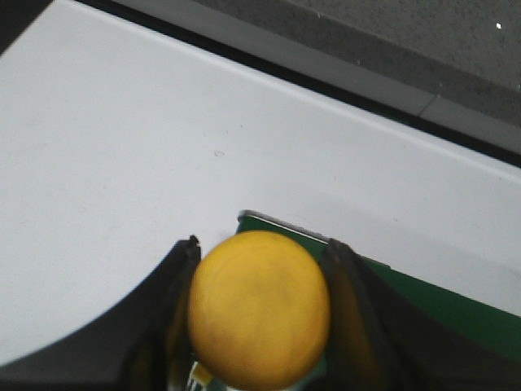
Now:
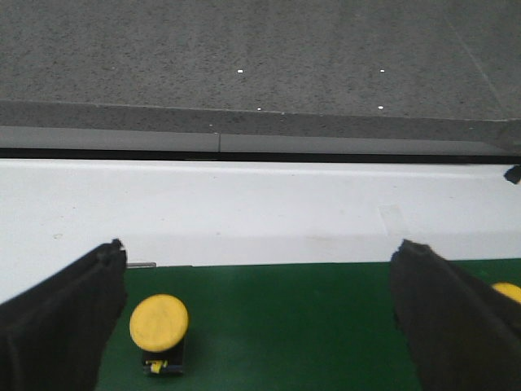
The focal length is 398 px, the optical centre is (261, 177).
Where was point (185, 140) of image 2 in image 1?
[389, 91]
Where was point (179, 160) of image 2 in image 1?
[367, 112]
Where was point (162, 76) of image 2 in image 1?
[401, 1]
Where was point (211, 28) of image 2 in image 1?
out of view
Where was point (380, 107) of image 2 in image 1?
out of view
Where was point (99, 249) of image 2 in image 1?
on the gripper
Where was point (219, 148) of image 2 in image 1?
[420, 112]
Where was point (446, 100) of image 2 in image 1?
out of view
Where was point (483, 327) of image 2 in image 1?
on the gripper
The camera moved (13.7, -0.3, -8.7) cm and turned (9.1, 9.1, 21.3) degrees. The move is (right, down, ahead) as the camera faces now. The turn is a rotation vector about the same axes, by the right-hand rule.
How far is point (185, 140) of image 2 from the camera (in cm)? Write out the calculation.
Same point in image 1: (389, 91)
Lens distortion: small
Without the rotation = (389, 91) rotated by (-9.1, -9.1, -21.3) degrees = (295, 129)
Shift in x = 295 - 185 = 110 px
Pixels from centre = 295 - 261 = 34 px
Depth = (focal length * move right - pixels from centre * move ahead) / shift = (398 * 13.7 - 34 * (-8.7)) / 110 = (5452.6 - (-295.8)) / 110 = 5748.4 / 110 = 52.3 cm
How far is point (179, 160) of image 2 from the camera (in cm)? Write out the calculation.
Same point in image 1: (367, 112)
Lens distortion: small
Without the rotation = (367, 112) rotated by (-9.1, -9.1, -21.3) degrees = (284, 154)
Shift in x = 284 - 179 = 105 px
Pixels from centre = 284 - 261 = 23 px
Depth = (focal length * move right - pixels from centre * move ahead) / shift = (398 * 13.7 - 23 * (-8.7)) / 105 = (5452.6 - (-200.1)) / 105 = 5652.7 / 105 = 53.8 cm
